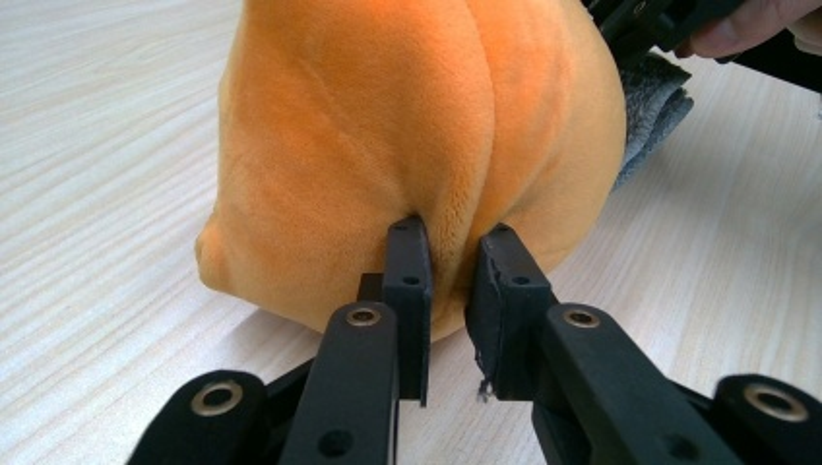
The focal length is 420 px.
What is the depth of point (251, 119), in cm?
9.7
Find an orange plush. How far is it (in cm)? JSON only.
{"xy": [433, 109], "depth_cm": 8.7}
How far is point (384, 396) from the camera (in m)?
0.054
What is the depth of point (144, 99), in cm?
22.9
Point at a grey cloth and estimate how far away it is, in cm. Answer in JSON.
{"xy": [658, 101], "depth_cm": 18.0}
